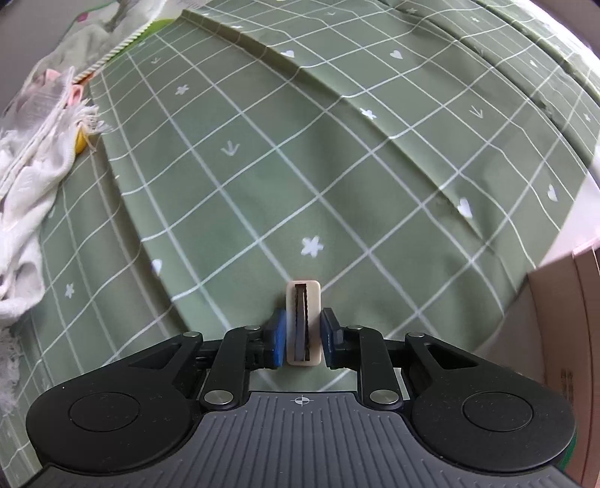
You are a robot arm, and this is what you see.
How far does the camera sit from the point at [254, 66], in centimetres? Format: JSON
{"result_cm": 22.1}
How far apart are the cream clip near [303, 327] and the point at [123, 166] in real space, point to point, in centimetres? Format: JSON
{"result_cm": 20.2}
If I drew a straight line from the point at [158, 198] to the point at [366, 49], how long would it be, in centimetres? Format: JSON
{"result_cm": 23.0}
